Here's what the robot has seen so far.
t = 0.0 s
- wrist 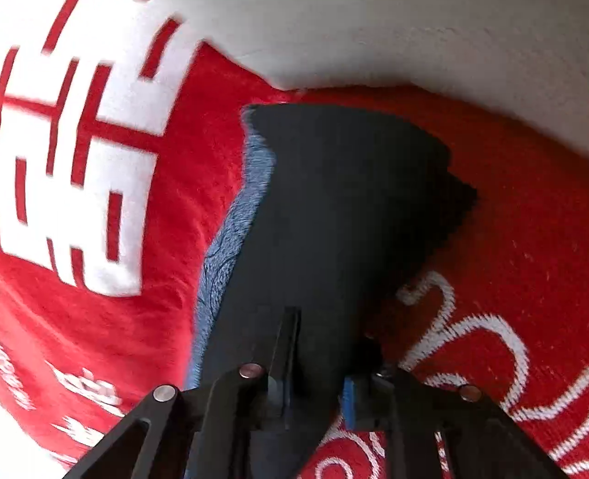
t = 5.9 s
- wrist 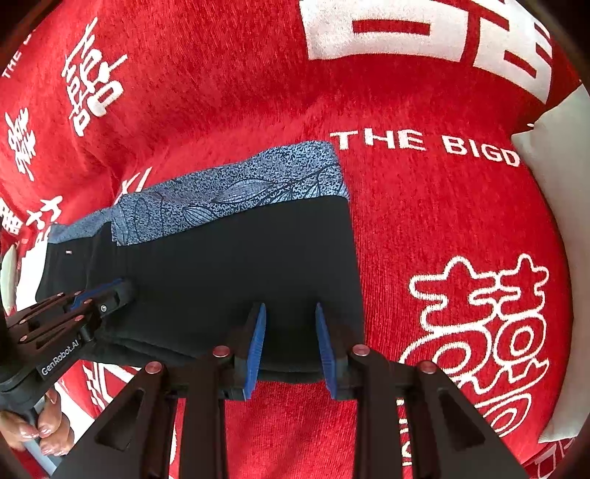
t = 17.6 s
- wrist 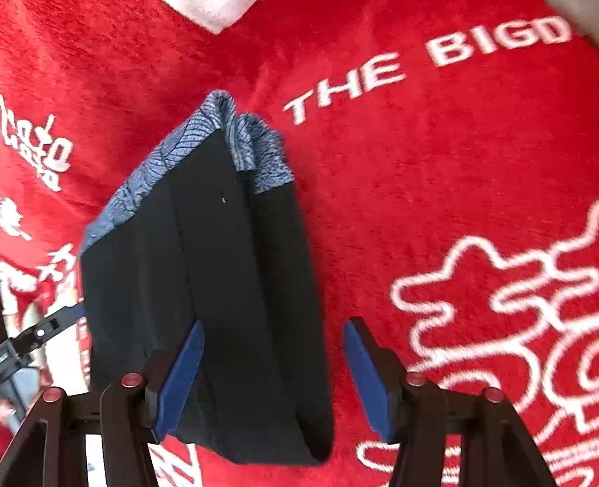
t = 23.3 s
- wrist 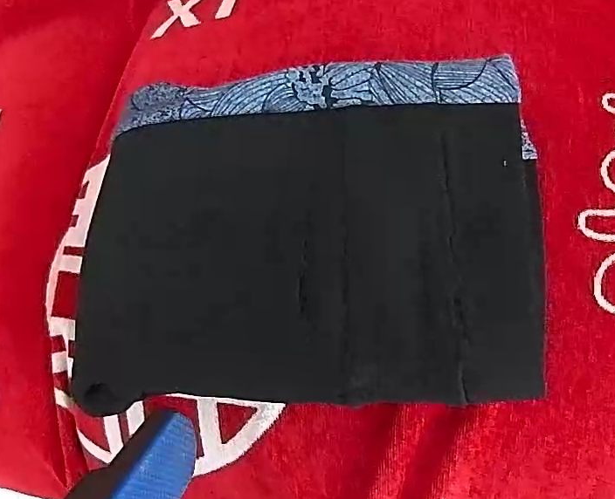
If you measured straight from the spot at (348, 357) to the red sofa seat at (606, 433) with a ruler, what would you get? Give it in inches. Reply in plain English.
About 6.7 in, straight-line.
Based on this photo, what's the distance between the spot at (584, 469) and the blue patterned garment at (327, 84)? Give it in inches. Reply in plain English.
11.2 in or so.
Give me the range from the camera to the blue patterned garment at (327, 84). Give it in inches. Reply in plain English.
About 11.9 in.
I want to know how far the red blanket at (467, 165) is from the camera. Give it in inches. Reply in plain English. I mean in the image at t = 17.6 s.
Roughly 4.9 in.
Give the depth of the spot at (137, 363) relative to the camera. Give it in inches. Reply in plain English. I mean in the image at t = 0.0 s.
Approximately 14.5 in.
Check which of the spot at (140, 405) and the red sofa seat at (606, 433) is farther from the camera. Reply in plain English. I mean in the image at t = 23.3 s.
The spot at (140, 405) is more distant.
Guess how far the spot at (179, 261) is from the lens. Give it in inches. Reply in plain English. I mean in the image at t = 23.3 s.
Somewhere near 12.1 in.
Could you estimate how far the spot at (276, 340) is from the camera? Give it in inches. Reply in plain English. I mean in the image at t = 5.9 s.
4.7 in or so.
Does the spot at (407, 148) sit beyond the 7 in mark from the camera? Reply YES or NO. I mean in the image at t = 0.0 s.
NO
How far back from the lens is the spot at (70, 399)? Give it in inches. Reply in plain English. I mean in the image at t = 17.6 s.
It's roughly 2.3 in from the lens.
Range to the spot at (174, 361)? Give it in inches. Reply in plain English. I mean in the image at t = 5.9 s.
Somewhere near 5.4 in.
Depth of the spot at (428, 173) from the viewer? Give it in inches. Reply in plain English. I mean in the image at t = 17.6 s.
Close to 5.4 in.
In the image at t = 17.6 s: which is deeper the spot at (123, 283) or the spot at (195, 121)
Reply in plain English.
That's the spot at (123, 283).
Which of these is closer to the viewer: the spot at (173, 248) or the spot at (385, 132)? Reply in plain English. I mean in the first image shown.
The spot at (385, 132) sits closer.
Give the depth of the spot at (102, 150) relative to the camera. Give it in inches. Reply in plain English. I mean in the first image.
Its depth is about 8.3 in.
